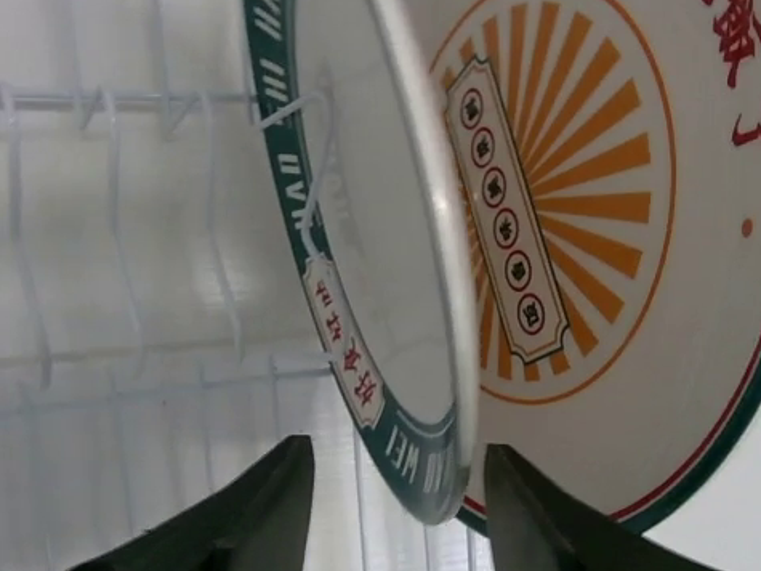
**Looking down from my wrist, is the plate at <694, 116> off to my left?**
no

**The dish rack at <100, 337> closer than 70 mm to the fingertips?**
no

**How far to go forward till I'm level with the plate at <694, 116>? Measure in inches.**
~1.1 in

